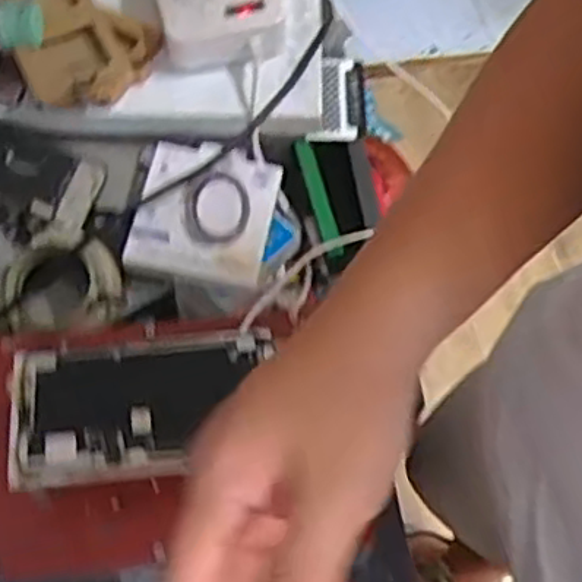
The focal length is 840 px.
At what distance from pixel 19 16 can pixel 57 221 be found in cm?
17.1

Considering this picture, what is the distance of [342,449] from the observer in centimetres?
30.7

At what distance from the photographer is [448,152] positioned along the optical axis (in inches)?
15.04

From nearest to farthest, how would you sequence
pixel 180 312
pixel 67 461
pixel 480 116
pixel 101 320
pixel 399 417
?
pixel 399 417 < pixel 480 116 < pixel 67 461 < pixel 101 320 < pixel 180 312

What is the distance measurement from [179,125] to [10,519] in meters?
0.34

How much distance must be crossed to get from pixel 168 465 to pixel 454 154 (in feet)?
0.79

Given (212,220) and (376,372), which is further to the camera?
(212,220)

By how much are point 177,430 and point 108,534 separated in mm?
83

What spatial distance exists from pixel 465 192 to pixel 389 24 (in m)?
1.82

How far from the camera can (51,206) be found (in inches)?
26.15

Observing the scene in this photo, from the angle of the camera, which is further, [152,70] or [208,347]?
[152,70]

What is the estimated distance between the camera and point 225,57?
69.6 centimetres

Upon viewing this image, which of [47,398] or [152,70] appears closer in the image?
[47,398]

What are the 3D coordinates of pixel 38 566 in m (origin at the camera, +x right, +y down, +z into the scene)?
(-0.150, 0.163, 0.506)

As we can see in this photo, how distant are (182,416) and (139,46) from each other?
350 millimetres

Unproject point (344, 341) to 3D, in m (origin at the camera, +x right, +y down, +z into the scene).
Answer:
(0.020, 0.019, 0.332)

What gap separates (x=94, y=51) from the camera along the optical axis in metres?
0.68

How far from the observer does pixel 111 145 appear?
702mm

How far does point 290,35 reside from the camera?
27.82 inches

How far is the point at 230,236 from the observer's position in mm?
644

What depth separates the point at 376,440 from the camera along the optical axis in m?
0.31

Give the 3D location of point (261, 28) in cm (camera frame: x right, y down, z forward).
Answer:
(-2.4, -21.6, 68.0)

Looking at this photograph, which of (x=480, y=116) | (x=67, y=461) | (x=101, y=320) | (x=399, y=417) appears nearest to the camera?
(x=399, y=417)
